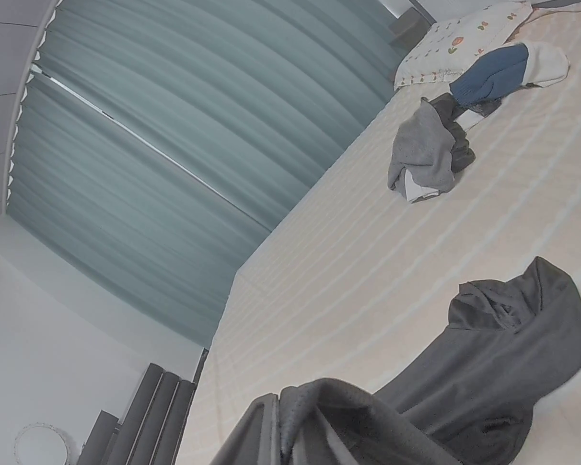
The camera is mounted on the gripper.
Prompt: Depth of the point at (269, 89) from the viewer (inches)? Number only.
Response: 58.6

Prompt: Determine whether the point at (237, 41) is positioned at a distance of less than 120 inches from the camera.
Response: Yes

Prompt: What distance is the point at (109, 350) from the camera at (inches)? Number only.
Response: 75.7

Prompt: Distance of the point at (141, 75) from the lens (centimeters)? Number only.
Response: 140.0

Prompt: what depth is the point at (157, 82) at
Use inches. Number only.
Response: 56.3

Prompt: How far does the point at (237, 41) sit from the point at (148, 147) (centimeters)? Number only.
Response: 94.4

